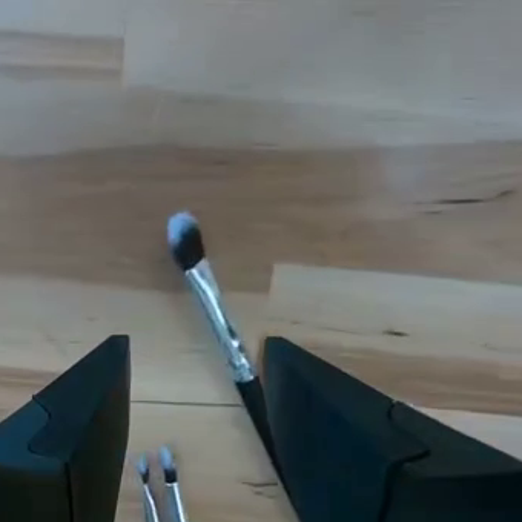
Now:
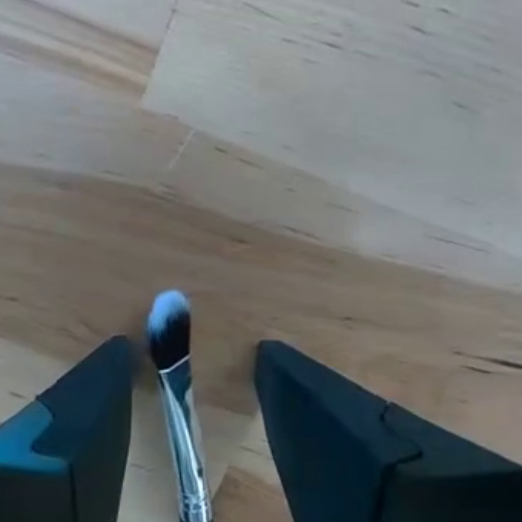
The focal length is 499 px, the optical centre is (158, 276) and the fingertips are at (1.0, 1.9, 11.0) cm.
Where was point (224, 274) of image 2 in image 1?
[218, 190]
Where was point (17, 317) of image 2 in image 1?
[80, 264]
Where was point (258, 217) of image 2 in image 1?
[232, 142]
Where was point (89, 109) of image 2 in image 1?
[84, 99]
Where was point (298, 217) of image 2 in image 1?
[263, 133]
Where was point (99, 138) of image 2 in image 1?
[97, 118]
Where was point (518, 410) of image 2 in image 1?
[469, 236]
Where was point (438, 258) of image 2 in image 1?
[378, 135]
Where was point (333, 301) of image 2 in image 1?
[306, 189]
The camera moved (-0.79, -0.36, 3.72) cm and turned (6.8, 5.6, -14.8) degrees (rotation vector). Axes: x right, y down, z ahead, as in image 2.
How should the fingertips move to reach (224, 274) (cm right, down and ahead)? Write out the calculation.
Same point in image 1: (218, 190)
Lens distortion: small
With the camera's turn undone = (218, 190) rotated by (-6.8, -5.6, 14.8) degrees = (181, 261)
Shift in x = 181 - 224 = -43 px
Pixels from centre = 181 - 158 = 23 px
Depth = (focal length · move right - pixels from centre · move ahead) / shift = (499 · (-0.79) - 23 · 3.72) / (-43) = (-394.21 - 85.56) / (-43) = -479.77 / (-43) = 11.2 cm
Right of the camera = (x - centre x) · depth / focal length = (224 - 158) · 11.2 / 499 = 1.5 cm
Down from the camera = (y - centre y) · depth / focal length = (274 - 276) · 11.2 / 499 = 0.0 cm
From the fingertips = (right, down, depth) - fingertips = (1.5, 0.0, 11.2) - (1.0, 1.9, 11.0) = (0.5, -1.9, 0.2) cm
Between the fingers? maybe
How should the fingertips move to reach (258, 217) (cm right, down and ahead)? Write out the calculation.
Same point in image 1: (232, 142)
Lens distortion: small
With the camera's turn undone = (232, 142) rotated by (-6.8, -5.6, 14.8) degrees = (205, 221)
Shift in x = 205 - 258 = -53 px
Pixels from centre = 205 - 158 = 47 px
Depth = (focal length · move right - pixels from centre · move ahead) / shift = (499 · (-0.79) - 47 · 3.72) / (-53) = (-394.21 - 174.84) / (-53) = -569.05 / (-53) = 10.7 cm
Right of the camera = (x - centre x) · depth / focal length = (258 - 158) · 10.7 / 499 = 2.1 cm
Down from the camera = (y - centre y) · depth / focal length = (217 - 276) · 10.7 / 499 = -1.3 cm
From the fingertips = (right, down, depth) - fingertips = (2.1, -1.3, 10.7) - (1.0, 1.9, 11.0) = (1.1, -3.2, -0.3) cm
Between the fingers? no
